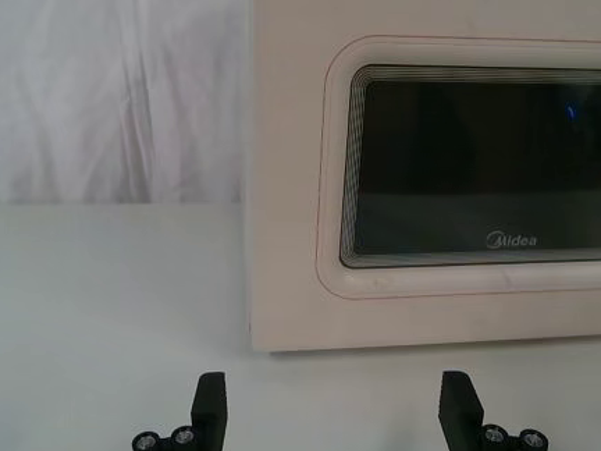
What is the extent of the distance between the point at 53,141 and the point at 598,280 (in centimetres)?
58.8

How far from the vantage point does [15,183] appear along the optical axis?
2.191 feet

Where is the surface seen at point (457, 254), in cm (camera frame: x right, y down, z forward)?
(10.1, 1.8, 35.7)

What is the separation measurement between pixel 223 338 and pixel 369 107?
0.204 metres

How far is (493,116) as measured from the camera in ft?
1.042

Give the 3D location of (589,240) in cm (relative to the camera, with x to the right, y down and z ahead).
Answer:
(19.3, 1.0, 36.7)

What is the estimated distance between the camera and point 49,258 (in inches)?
20.08

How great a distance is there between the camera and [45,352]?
1.276ft

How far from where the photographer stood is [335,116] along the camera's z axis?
299 mm

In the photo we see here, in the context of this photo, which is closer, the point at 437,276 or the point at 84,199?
the point at 437,276

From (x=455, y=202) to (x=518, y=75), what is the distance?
8.2 centimetres

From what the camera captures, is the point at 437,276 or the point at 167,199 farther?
the point at 167,199

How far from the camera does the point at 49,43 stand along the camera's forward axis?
609 millimetres

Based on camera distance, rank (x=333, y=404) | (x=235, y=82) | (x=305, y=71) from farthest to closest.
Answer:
1. (x=235, y=82)
2. (x=333, y=404)
3. (x=305, y=71)

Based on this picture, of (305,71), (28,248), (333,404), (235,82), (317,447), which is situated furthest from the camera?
(235,82)

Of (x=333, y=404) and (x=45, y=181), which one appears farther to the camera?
(x=45, y=181)

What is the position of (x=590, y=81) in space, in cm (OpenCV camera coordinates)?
(16.9, -8.4, 31.5)

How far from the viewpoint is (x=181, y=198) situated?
700 millimetres

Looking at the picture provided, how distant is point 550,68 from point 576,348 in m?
0.207

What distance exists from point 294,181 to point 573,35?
0.174 m

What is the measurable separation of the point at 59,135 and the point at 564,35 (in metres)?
0.560

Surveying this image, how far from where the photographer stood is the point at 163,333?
413mm

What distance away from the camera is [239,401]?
0.349 metres
